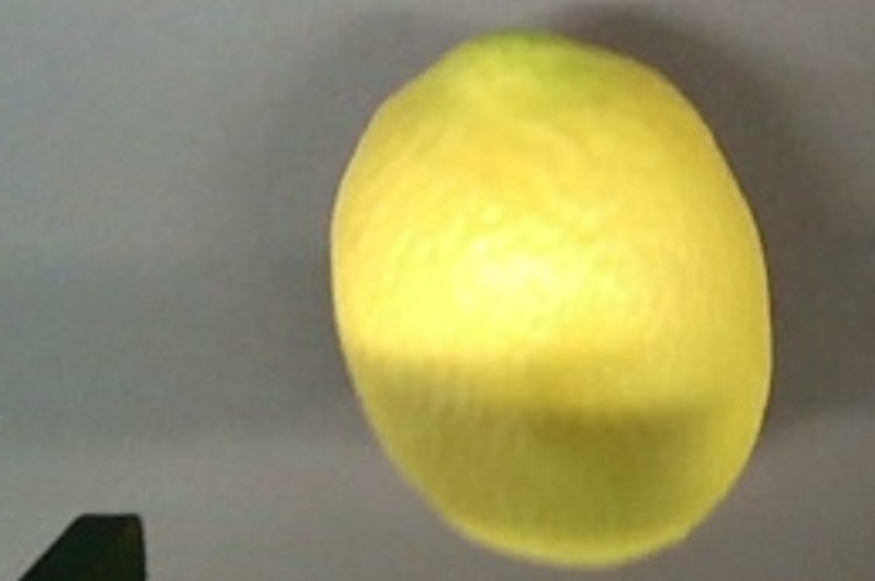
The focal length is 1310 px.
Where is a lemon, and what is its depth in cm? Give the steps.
Pixel: (548, 248)
Endpoints: (550, 35), (550, 562)
Apparent size = 562 − 35 = 527 px
Physical size ≈ 7.4 cm
Distance from the camera = focal length × physical size / apparent size = 1310 × 7.4 / 527 = 18.4 cm
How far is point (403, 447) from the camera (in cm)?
18.3
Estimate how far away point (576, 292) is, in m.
0.169
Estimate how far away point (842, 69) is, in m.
0.221
